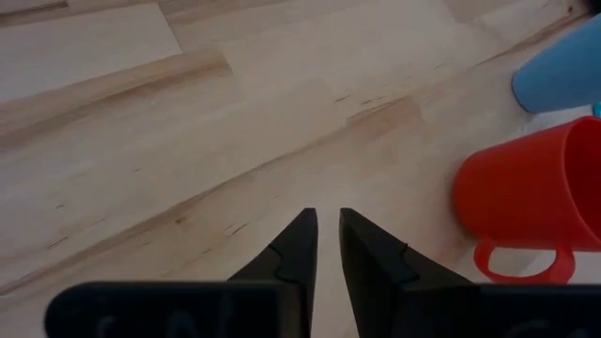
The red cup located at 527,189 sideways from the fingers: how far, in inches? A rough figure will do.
right: 5 in
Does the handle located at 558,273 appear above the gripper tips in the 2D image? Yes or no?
no
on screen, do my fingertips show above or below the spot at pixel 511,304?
above
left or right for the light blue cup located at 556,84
right
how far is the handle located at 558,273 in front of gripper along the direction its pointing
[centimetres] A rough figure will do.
5 cm
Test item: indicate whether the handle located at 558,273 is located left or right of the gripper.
right
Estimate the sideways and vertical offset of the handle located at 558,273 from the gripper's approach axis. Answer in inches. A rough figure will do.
right: 5 in, down: 2 in
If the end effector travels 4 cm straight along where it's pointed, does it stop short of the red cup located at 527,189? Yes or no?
yes
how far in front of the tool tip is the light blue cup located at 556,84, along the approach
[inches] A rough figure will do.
8 in
